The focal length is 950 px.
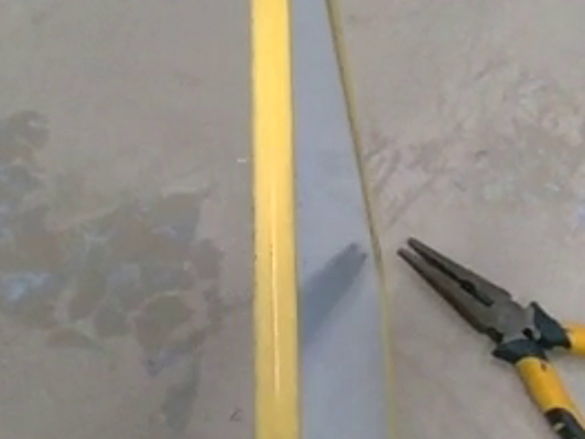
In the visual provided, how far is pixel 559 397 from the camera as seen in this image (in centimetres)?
42.0

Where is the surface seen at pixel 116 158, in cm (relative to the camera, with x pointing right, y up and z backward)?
(-8.2, 2.7, -46.3)

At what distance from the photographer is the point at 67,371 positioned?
0.412 m

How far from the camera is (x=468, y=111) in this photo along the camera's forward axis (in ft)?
1.650

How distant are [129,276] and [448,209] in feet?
0.521

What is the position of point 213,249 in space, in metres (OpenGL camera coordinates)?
(-0.036, -0.015, -0.448)

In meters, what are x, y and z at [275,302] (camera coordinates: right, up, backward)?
(-0.002, -0.012, -0.131)

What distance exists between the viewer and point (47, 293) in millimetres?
427

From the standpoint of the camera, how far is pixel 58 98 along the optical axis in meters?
0.474

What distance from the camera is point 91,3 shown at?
0.503m

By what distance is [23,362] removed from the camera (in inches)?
16.20

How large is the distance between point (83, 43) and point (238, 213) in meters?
0.119

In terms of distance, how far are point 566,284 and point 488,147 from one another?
0.083 meters

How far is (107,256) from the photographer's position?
0.440m

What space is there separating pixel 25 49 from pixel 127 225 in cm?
10.6

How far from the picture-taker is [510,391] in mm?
433
